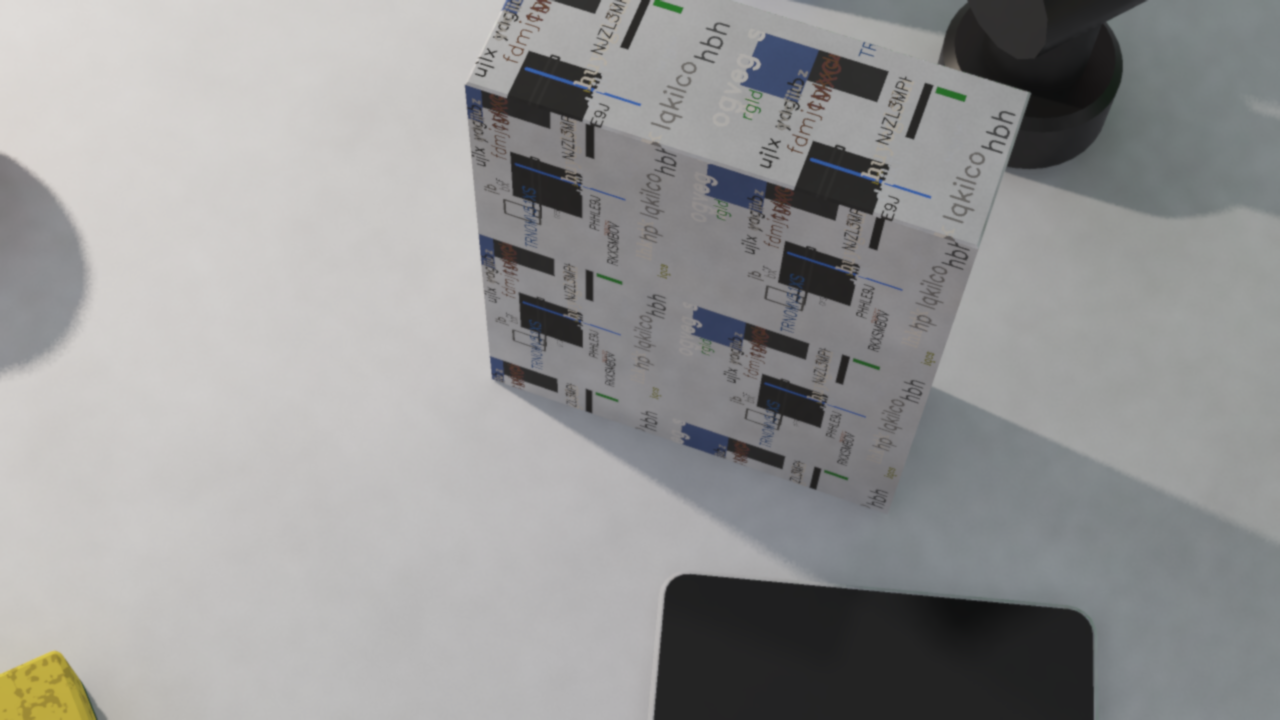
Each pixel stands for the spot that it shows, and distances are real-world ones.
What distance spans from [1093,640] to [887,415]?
4.75 inches

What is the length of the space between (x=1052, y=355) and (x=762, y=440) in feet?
0.427

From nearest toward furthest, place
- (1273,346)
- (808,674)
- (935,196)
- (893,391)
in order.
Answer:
(935,196) < (893,391) < (808,674) < (1273,346)

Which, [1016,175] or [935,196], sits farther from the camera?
[1016,175]

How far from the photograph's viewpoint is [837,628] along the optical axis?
2.384 feet

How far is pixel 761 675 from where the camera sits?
2.356ft

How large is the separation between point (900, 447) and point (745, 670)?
0.319ft

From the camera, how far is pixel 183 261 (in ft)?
2.620

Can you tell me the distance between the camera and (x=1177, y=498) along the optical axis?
2.501 feet

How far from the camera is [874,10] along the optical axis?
86.2 centimetres

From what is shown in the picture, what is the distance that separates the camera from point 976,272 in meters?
0.805

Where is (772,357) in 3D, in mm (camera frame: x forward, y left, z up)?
(681, -45, 1)

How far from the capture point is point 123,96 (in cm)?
83.3

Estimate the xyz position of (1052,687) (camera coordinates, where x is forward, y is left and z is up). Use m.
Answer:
(0.719, -0.147, -0.116)

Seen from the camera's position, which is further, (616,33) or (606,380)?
(606,380)

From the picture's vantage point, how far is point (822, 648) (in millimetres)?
723

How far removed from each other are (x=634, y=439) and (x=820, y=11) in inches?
8.54
